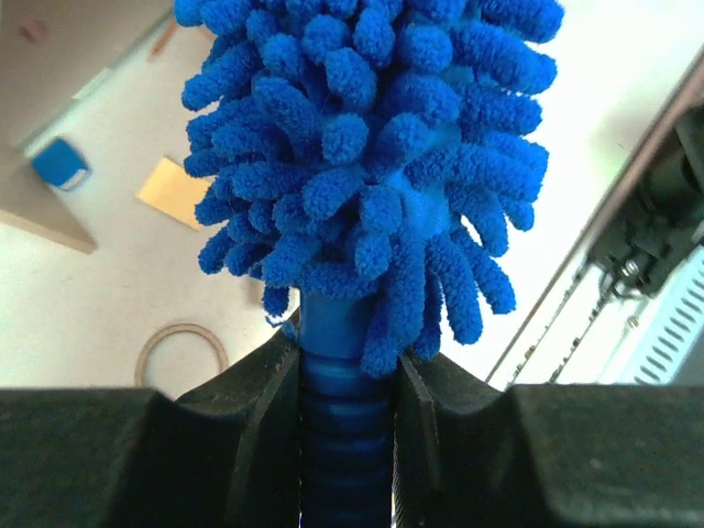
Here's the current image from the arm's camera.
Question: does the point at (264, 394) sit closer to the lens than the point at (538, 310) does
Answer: yes

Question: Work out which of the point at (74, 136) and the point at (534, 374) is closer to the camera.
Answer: point at (534, 374)

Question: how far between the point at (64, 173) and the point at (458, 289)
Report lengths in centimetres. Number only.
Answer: 50

